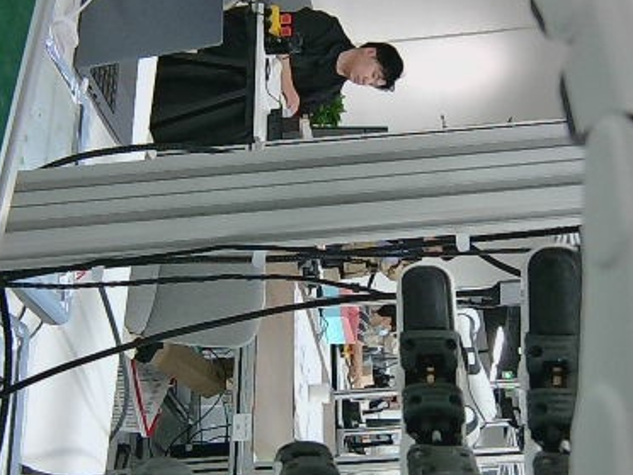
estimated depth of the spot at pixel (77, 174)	0.537 meters
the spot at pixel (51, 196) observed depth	0.529 meters
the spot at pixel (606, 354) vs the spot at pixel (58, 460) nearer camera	the spot at pixel (606, 354)
